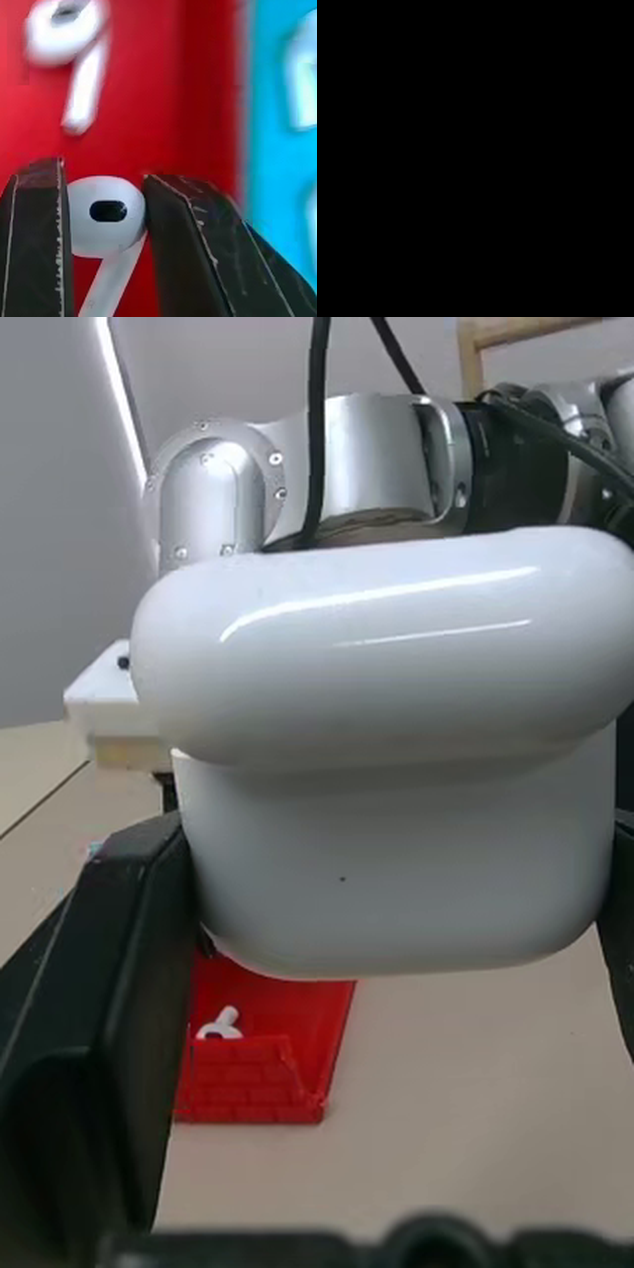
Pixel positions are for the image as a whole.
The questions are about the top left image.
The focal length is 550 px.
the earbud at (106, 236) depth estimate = 9.8cm.
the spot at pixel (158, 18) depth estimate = 13.4cm.
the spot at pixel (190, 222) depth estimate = 7.9cm.
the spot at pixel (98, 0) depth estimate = 12.9cm.
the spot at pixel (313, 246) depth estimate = 15.2cm.
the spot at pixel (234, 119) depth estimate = 12.6cm.
